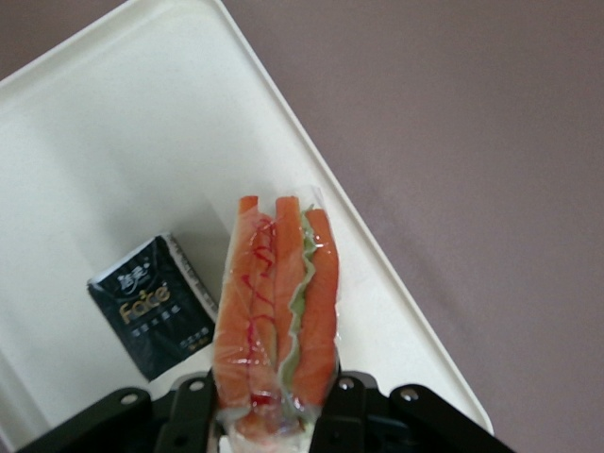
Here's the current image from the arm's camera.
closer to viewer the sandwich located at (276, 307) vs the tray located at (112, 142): the sandwich
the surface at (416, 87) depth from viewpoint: 24.8 cm
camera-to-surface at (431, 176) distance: 24.8 cm
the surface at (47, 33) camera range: 24.4 cm
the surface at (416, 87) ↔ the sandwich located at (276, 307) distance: 19.2 cm
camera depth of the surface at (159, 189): 24.3 cm
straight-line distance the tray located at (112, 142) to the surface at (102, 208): 4.5 cm
